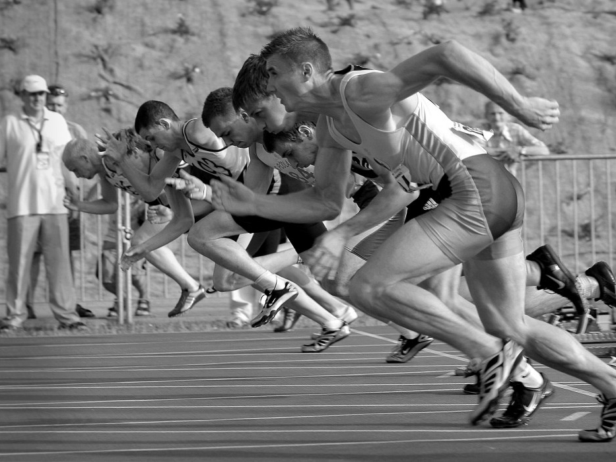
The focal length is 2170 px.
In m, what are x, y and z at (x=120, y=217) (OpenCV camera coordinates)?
(-1.70, -0.12, 19.61)

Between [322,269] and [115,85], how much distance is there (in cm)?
2804

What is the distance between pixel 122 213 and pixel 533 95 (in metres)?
17.5

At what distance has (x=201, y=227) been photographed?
14.1m

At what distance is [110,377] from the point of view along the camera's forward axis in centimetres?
1298

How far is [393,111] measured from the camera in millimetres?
8117

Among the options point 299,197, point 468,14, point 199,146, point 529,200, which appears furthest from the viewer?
point 468,14

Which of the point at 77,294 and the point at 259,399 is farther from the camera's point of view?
the point at 77,294

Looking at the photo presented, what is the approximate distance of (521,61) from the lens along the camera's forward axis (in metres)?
38.0

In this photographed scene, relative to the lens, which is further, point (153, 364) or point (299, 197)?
point (153, 364)

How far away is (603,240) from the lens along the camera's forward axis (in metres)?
32.2

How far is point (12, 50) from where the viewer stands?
3584 centimetres

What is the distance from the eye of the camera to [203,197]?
8.70 m

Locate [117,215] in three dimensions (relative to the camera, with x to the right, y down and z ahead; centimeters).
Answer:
(-173, -14, 1967)

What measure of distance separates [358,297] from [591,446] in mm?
1048

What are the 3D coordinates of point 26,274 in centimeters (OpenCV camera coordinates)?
(-244, 38, 1883)

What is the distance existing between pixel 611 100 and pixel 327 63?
29301 millimetres

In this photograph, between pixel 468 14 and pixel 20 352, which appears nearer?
pixel 20 352

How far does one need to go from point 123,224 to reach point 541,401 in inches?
449

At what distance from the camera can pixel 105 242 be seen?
21078 mm

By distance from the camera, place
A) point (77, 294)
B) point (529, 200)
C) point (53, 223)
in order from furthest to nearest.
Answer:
point (529, 200) > point (77, 294) > point (53, 223)

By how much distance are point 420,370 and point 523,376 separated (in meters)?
4.18

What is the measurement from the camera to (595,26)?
39.2 metres
